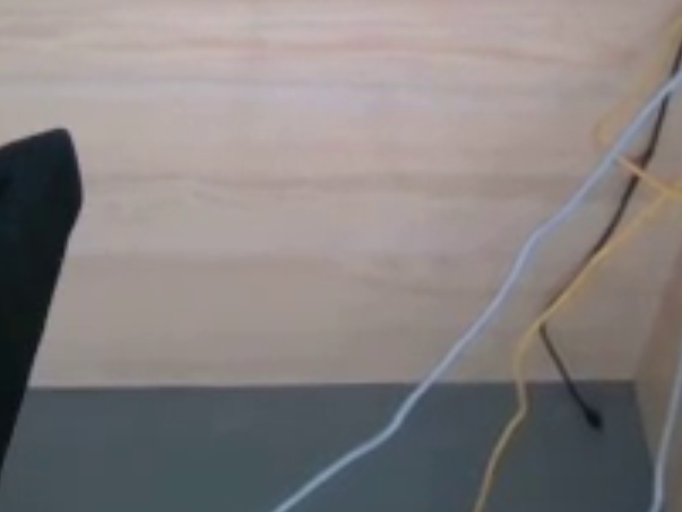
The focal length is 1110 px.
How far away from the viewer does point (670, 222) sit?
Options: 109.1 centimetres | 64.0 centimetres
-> 109.1 centimetres
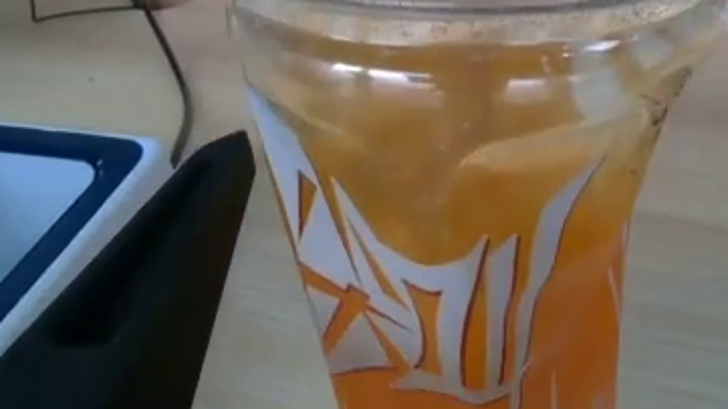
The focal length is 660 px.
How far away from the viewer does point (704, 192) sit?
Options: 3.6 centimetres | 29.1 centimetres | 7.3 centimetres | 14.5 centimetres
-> 29.1 centimetres
